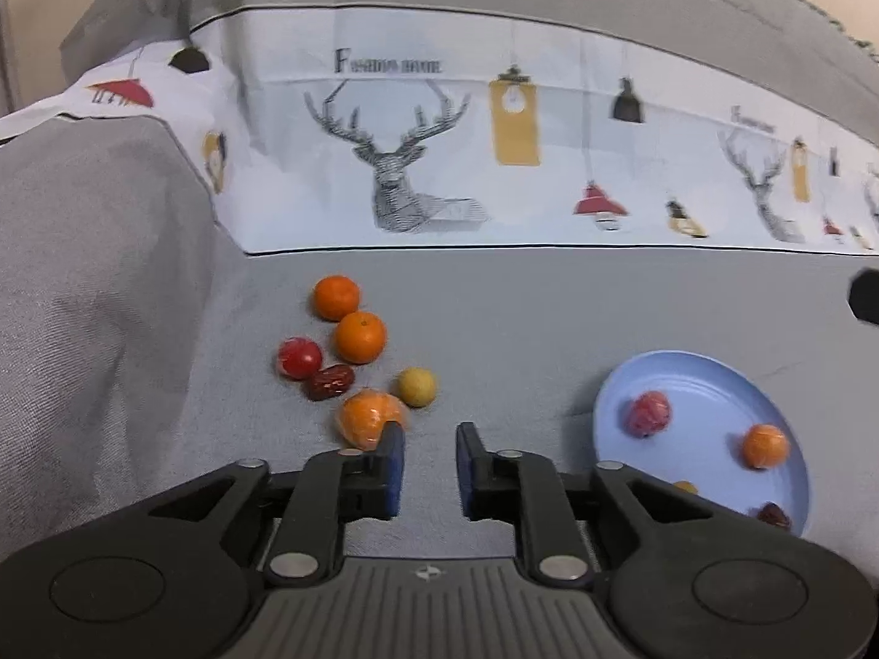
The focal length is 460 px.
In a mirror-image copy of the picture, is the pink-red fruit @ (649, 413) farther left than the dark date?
yes
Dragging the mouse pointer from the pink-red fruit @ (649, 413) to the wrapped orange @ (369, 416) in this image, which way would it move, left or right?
left
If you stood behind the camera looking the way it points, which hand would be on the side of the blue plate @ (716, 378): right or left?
right
